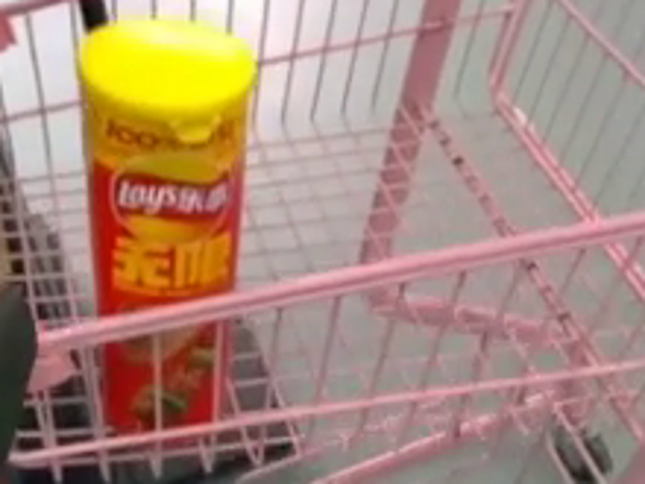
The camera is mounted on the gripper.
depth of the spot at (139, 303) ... 43.8 cm.
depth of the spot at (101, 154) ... 39.9 cm.
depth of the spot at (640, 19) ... 201.2 cm.
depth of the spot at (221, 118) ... 38.4 cm.
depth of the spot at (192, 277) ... 43.2 cm.
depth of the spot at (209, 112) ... 37.9 cm.
